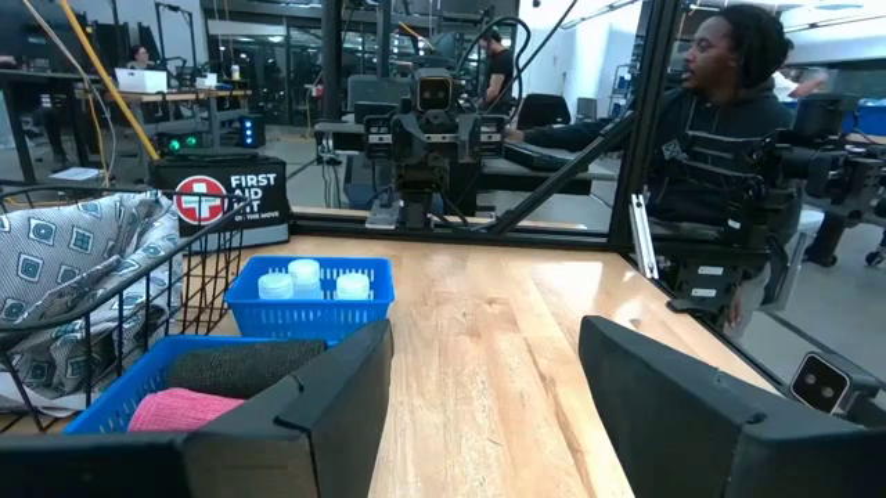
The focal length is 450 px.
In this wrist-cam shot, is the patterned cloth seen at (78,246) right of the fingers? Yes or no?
No.
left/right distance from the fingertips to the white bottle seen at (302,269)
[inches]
Left by 6.1 in.
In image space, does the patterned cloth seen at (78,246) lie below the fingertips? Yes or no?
No.
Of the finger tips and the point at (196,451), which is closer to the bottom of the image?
The point at (196,451).
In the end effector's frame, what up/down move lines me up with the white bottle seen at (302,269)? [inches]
Down by 4.4 in.
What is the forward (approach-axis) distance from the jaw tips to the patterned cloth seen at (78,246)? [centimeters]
Approx. 23.1 cm.
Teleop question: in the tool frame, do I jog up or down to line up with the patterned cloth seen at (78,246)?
Down.
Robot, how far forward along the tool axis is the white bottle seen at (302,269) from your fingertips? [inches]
Approx. 12.5 in.
